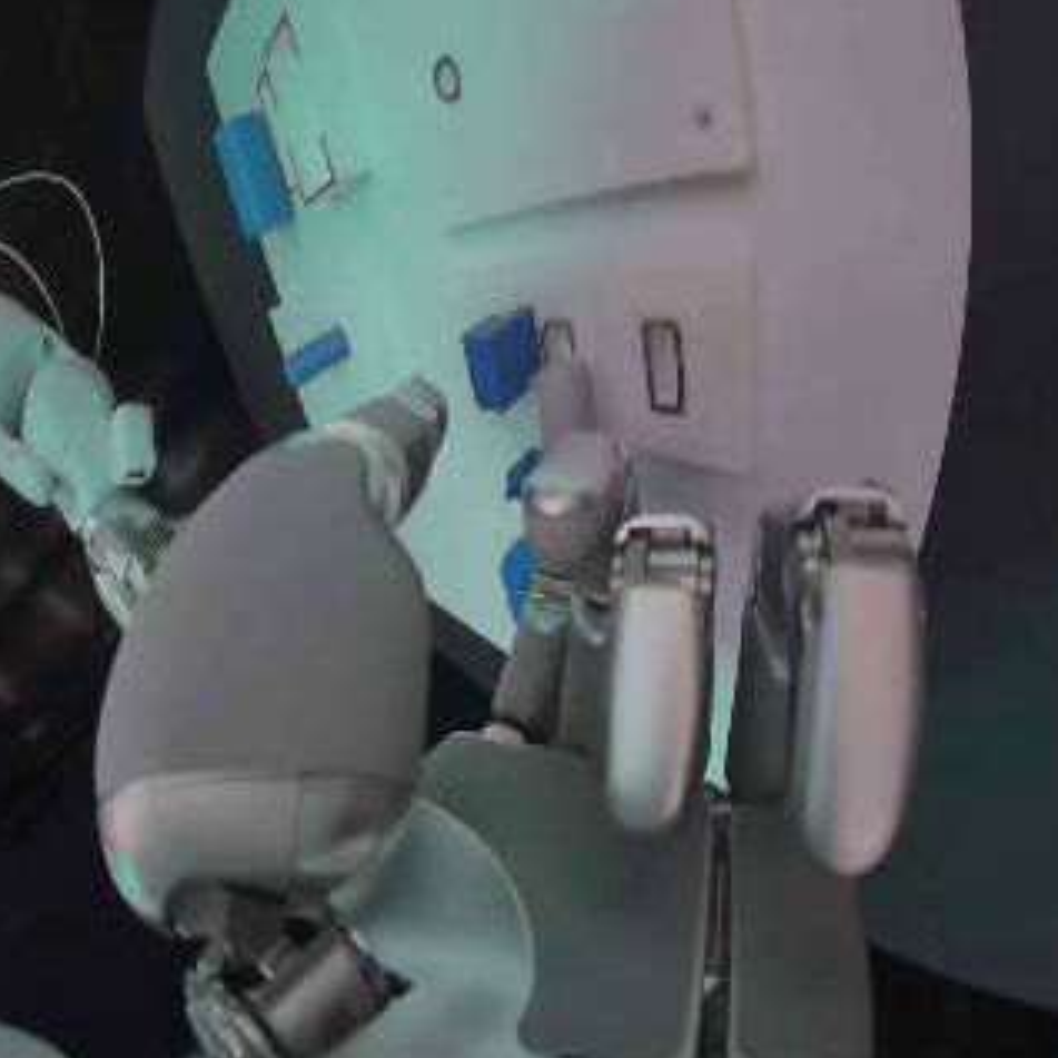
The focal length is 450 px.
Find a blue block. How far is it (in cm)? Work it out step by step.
Location: (248, 161)
Edges: (235, 121), (270, 226)
Size in pixels = √((270 - 235)² + (226 - 121)²) = 111 px
Physical size ≈ 5.7 cm
Depth = focal length × physical size / size in pixels = 450 × 5.7 / 111 = 23.1 cm
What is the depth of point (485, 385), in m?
0.142
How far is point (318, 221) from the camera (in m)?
0.229
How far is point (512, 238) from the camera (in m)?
0.146
